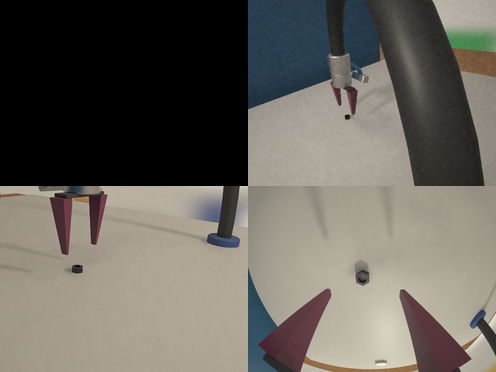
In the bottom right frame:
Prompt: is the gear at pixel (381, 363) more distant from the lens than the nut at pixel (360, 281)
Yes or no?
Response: yes

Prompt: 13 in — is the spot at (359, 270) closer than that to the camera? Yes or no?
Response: yes

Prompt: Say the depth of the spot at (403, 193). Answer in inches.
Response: 3.9 in

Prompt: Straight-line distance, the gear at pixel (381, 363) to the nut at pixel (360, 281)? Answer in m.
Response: 0.354 m

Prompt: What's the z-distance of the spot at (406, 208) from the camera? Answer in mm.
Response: 108 mm

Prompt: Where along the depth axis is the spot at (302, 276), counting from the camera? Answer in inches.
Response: 6.0 in

